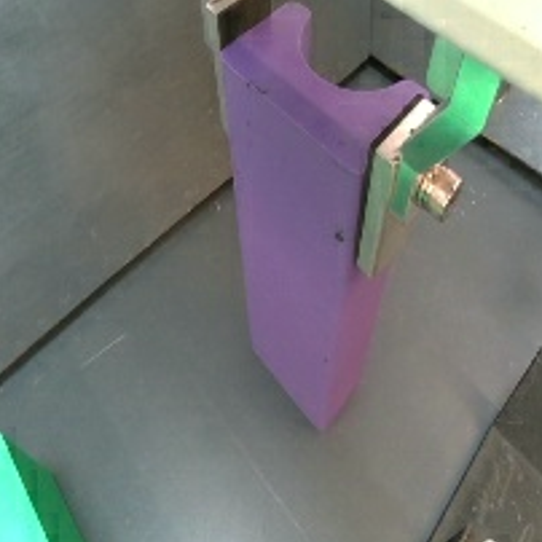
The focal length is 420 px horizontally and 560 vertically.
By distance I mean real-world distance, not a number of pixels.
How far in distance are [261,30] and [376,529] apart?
0.181 m

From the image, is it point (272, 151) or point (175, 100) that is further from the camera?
point (175, 100)

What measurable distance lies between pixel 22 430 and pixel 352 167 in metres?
0.223

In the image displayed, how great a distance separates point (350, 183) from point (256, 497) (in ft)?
0.497

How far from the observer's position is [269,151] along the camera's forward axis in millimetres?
135

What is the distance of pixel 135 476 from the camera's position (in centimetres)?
22.5

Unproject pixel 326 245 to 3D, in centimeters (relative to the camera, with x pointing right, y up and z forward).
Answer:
(1.8, 0.6, 13.5)

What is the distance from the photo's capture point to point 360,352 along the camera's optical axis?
0.202 metres

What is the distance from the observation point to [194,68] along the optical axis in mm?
287

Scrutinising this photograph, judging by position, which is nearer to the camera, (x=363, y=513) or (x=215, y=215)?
(x=363, y=513)

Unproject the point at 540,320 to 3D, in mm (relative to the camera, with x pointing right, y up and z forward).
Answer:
(169, -23, 254)

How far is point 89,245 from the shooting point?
26.3cm

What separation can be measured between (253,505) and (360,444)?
62 millimetres

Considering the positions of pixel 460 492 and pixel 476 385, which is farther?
pixel 476 385

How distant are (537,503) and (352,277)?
148mm

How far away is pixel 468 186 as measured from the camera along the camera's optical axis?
11.97 inches

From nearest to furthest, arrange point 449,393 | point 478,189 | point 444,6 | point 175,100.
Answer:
point 444,6 < point 449,393 < point 175,100 < point 478,189

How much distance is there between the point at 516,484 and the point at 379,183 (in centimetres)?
16.7

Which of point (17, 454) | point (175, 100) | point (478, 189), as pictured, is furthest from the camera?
point (478, 189)

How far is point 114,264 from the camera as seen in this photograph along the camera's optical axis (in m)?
0.270

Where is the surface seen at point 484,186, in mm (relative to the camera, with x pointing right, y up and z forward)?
(159, 47, 303)

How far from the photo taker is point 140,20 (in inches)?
10.57

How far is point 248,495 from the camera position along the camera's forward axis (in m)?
0.218
